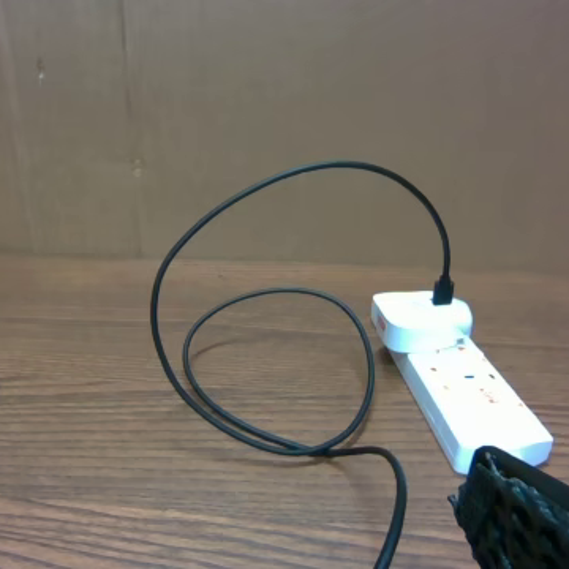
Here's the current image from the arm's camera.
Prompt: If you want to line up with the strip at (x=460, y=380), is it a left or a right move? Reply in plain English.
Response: To grasp the strip at (x=460, y=380), the jaws have to slide right.

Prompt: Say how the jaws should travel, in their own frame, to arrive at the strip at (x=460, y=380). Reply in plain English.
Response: The fingertips will meet the strip at (x=460, y=380) after a gripper-frame move of 0.173 meters to the right, 0.146 meters down and 0.235 meters forward.

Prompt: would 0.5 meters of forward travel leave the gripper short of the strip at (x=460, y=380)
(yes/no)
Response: No

